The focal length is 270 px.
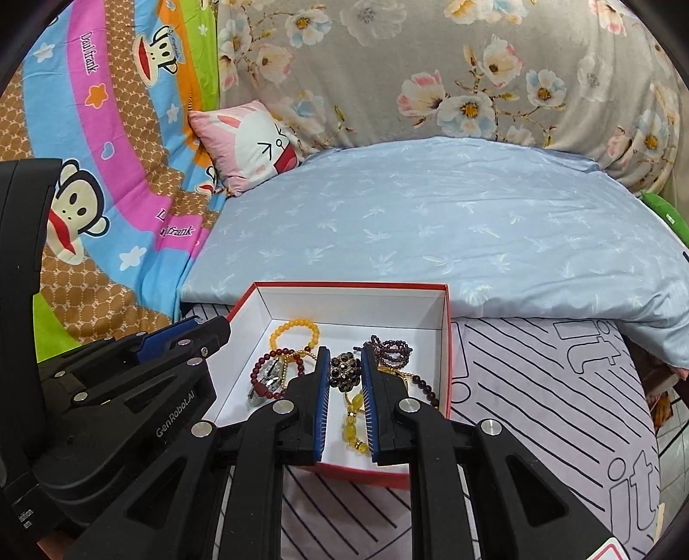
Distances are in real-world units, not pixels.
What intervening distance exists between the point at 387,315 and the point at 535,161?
2.688 ft

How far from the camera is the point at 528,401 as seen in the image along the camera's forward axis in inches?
7.61

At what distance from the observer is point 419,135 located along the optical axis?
848 mm

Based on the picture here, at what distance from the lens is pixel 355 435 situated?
210mm

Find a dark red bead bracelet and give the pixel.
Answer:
(264, 371)

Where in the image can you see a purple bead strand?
(390, 348)

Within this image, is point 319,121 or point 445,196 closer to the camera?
point 445,196

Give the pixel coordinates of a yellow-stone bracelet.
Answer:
[351, 424]

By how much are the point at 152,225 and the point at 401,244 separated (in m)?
0.505

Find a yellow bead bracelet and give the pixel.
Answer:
[294, 330]

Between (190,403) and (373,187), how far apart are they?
59.8 centimetres

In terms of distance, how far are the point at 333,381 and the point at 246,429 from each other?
56mm

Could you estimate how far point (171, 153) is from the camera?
1.836 feet

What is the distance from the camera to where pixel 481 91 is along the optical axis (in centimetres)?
63.5

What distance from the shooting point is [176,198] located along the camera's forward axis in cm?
54.3

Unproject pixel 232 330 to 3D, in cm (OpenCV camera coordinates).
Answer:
(-12.8, 4.6, 27.9)

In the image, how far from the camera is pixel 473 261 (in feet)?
1.041

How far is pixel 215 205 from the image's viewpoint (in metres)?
0.665

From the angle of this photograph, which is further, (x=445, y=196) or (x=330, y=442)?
(x=445, y=196)

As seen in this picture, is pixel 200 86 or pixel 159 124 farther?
pixel 200 86

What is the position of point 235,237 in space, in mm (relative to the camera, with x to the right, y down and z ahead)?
(-225, -106, 503)
